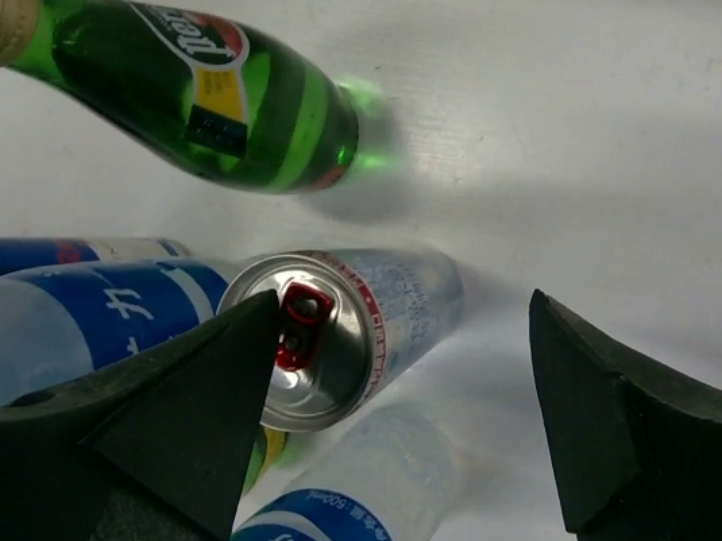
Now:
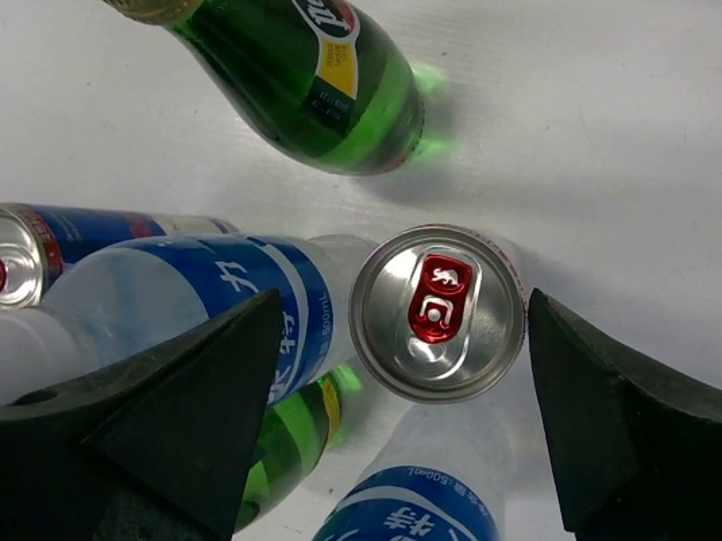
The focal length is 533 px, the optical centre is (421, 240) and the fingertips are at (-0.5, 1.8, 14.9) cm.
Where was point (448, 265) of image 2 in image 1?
[308, 293]
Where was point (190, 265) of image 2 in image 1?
[75, 294]
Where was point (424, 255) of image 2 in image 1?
[287, 283]
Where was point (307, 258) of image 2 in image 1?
[223, 281]
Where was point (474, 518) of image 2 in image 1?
out of view
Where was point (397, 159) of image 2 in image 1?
[330, 176]
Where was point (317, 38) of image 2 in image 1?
[190, 68]
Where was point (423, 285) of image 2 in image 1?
[284, 313]
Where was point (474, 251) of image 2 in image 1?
[332, 278]
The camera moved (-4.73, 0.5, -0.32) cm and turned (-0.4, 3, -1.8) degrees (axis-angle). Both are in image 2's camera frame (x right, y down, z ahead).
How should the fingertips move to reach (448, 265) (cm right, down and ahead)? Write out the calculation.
In image 1: (308, 293)
Lens distortion: small
With the camera's turn undone = (308, 293) rotated by (0.4, -3, 1.8) degrees = (277, 286)
Parallax in x = 277 - 448 = -171 px
Pixels from centre = 277 - 421 = -144 px
Depth = (focal length · move right - pixels from centre · move ahead) / parallax = (533 · (-4.73) - (-144) · (-0.32)) / (-171) = (-2521.09 - 46.08) / (-171) = -2567.17 / (-171) = 15.0 cm
Right of the camera = (x - centre x) · depth / focal length = (448 - 421) · 15.0 / 533 = 0.8 cm
Down from the camera = (y - centre y) · depth / focal length = (265 - 240) · 15.0 / 533 = 0.7 cm
Offset = (right, down, depth) - fingertips = (0.8, 0.7, 15.0) - (-0.5, 1.8, 14.9) = (1.3, -1.1, 0.1) cm
Would the fingertips close on that exact spot? maybe
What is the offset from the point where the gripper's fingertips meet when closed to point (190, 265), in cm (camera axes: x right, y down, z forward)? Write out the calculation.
In image 1: (75, 294)
Lens distortion: small
With the camera's turn undone = (75, 294) rotated by (0.4, -3, 1.8) degrees = (33, 280)
Parallax in x = 33 - 190 = -157 px
Pixels from centre = 33 - 421 = -388 px
Depth = (focal length · move right - pixels from centre · move ahead) / parallax = (533 · (-4.73) - (-388) · (-0.32)) / (-157) = (-2521.09 - 124.16) / (-157) = -2645.25 / (-157) = 16.8 cm
Right of the camera = (x - centre x) · depth / focal length = (190 - 421) · 16.8 / 533 = -7.3 cm
Down from the camera = (y - centre y) · depth / focal length = (265 - 240) · 16.8 / 533 = 0.8 cm
Offset = (right, down, depth) - fingertips = (-7.3, 0.8, 16.8) - (-0.5, 1.8, 14.9) = (-6.8, -1.0, 1.9) cm
Would the fingertips close on that exact spot? no
